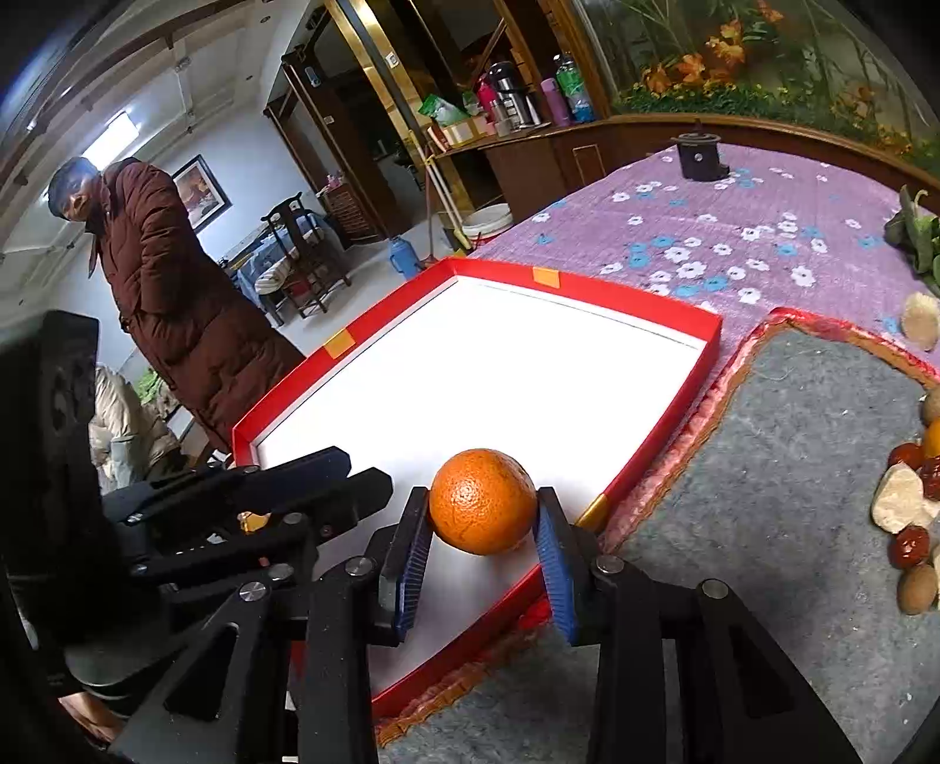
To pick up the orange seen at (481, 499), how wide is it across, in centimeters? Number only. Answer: 3.4
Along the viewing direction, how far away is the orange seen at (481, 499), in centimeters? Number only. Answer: 10.2
